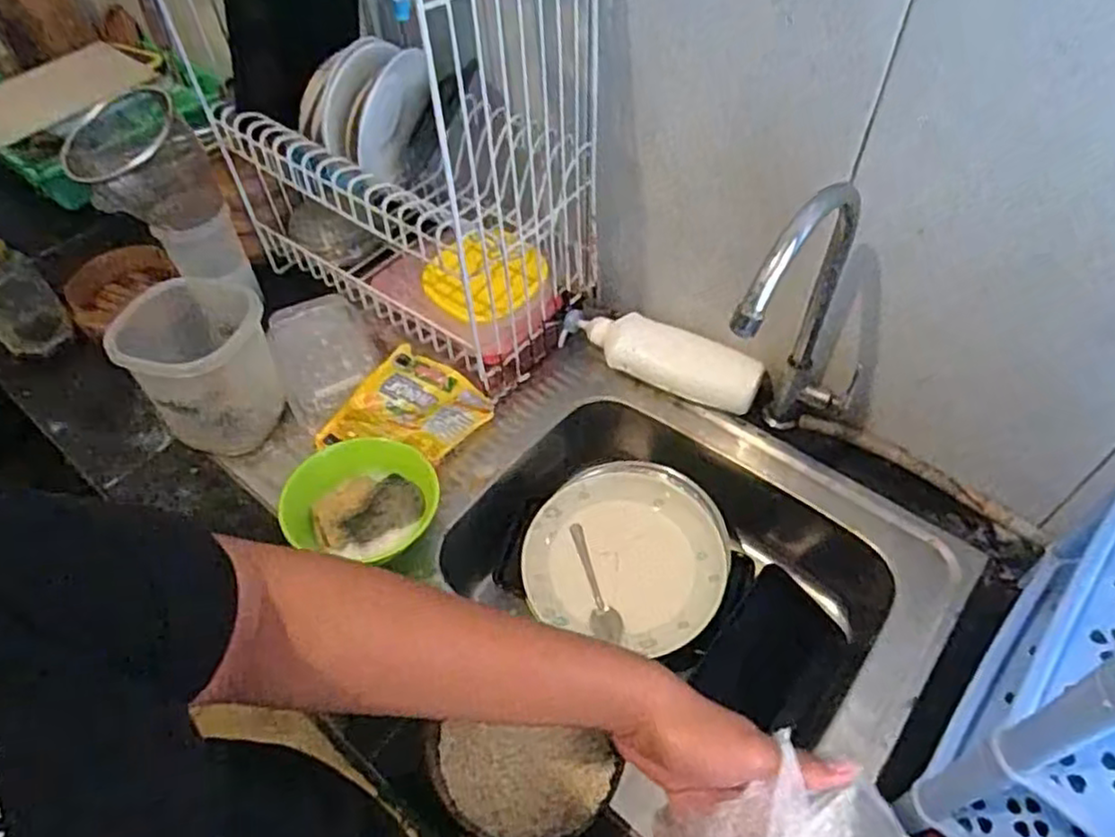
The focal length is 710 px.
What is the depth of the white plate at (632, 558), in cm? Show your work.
Endpoints: (520, 559), (730, 559)
Physical size ≈ 23.8 cm
Size in the image = 730 - 520 = 210 px
Depth = focal length · physical size / size in the image = 710 · 23.8 / 210 = 80.5 cm
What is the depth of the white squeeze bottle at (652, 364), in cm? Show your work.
Endpoints: (566, 316), (757, 394)
Physical size ≈ 24.9 cm
Size in the image = √((757 - 566)² + (394 - 316)²) = 206 px
Depth = focal length · physical size / size in the image = 710 · 24.9 / 206 = 85.8 cm
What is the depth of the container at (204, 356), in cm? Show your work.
Endpoints: (109, 359), (274, 361)
Physical size ≈ 18.7 cm
Size in the image = √((274 - 109)² + (361 - 359)²) = 165 px
Depth = focal length · physical size / size in the image = 710 · 18.7 / 165 = 80.5 cm
